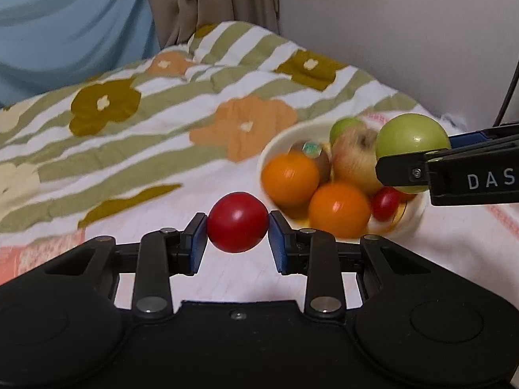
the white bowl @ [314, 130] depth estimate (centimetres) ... 38.7
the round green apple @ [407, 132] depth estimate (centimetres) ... 16.5
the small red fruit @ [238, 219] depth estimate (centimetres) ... 14.0
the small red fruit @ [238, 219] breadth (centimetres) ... 3.2
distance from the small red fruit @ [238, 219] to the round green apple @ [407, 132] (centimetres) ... 11.8
